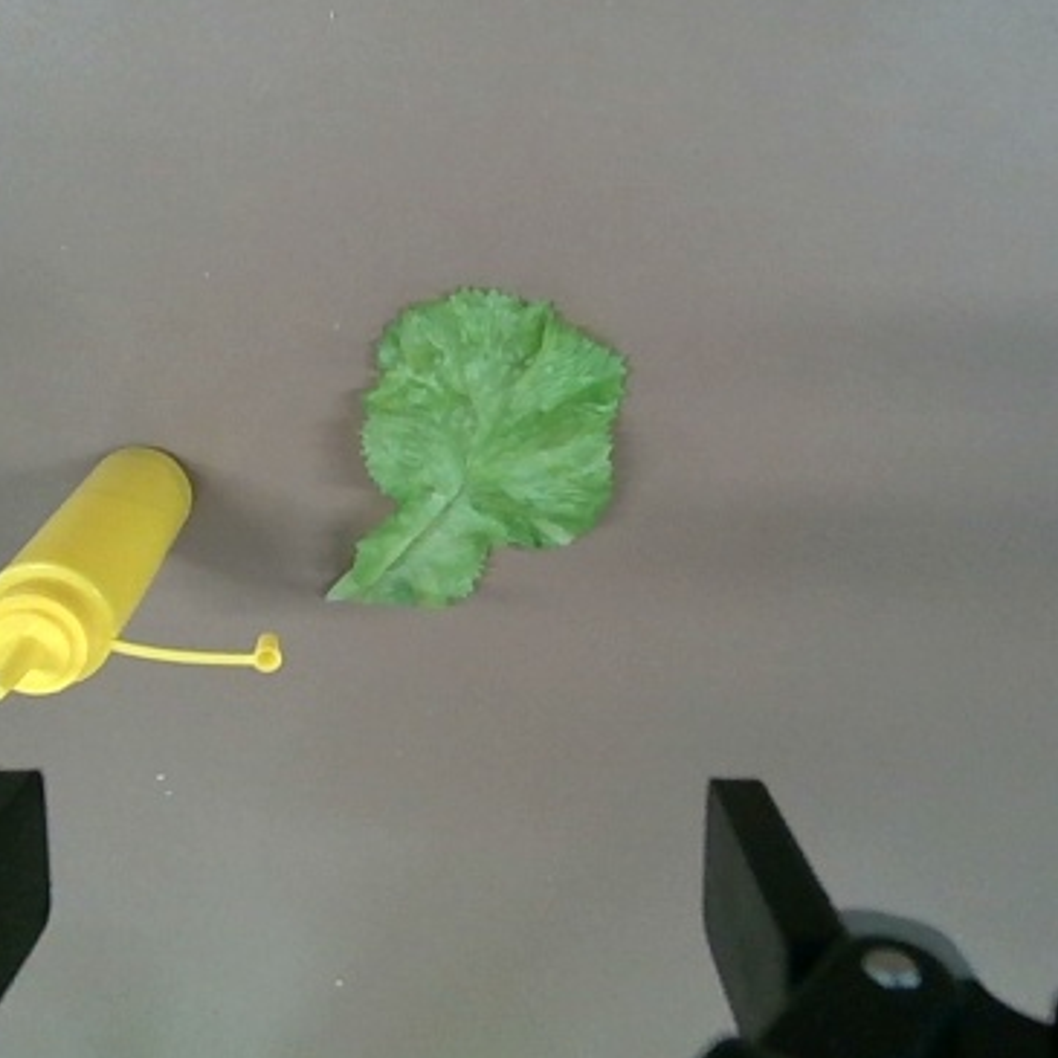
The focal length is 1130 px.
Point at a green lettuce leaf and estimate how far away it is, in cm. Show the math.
Position in the image: (491, 404)
Endpoints: (459, 599), (516, 300)
Apparent span = √((516 − 459)² + (599 − 300)²) = 304 px
Real span ≈ 14.2 cm
Distance from the camera = focal length × real span ÷ apparent span = 1130 × 14.2 ÷ 304 = 52.8 cm
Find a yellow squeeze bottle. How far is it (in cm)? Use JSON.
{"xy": [59, 607], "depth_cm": 37.5}
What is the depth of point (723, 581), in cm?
52.8
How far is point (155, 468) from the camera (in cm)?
49.5
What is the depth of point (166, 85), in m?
0.47
